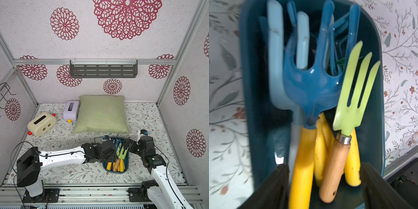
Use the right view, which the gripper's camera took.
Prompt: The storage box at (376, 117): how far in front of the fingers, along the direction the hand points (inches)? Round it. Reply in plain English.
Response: The approach-axis offset between the TCP and the storage box at (376, 117) is 3 in.

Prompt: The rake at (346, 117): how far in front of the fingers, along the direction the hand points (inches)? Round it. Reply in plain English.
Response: The approach-axis offset between the TCP and the rake at (346, 117) is 2 in.

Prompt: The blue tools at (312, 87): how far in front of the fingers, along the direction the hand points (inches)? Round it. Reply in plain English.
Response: The approach-axis offset between the TCP and the blue tools at (312, 87) is 2 in.

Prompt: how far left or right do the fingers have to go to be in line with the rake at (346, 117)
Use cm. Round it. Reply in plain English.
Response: The off-center distance of the rake at (346, 117) from the gripper centerline is 2 cm right.

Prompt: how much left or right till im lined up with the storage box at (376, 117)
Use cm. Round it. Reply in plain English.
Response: The lateral move that lines the hand up with the storage box at (376, 117) is 7 cm right.

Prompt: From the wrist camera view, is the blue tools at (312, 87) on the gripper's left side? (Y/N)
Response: Y

